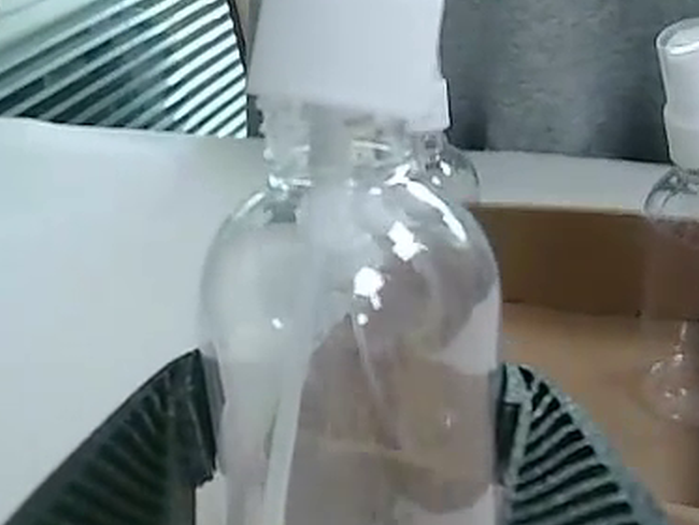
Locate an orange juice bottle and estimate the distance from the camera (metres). can't see any orange juice bottle
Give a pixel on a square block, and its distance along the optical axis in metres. no square block visible
